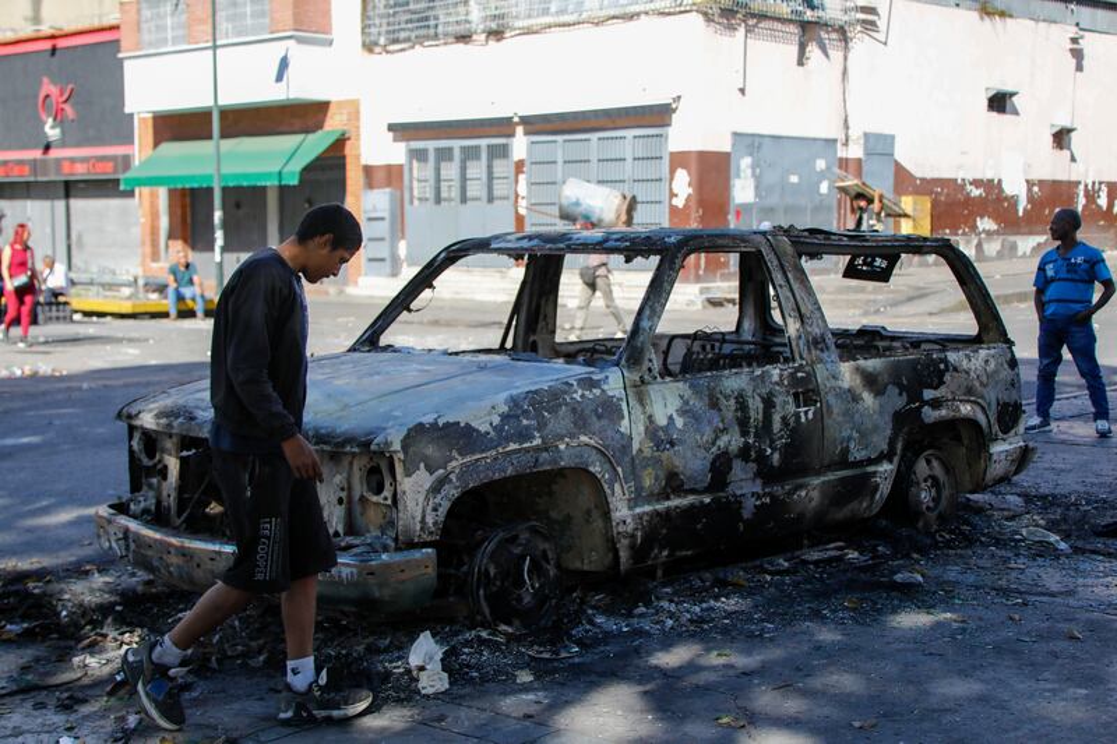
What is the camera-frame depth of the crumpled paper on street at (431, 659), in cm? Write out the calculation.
Opposite edges: (421, 632), (432, 695)
Actual span parallel to the image plane ≈ 22.7 cm
Span in the image = √((432 − 421)² + (695 − 632)²) = 64 px
Focal length ≈ 1430 px
Distance from the camera = focal length × actual span ÷ span in the image = 1430 × 22.7 ÷ 64 = 507.2 cm
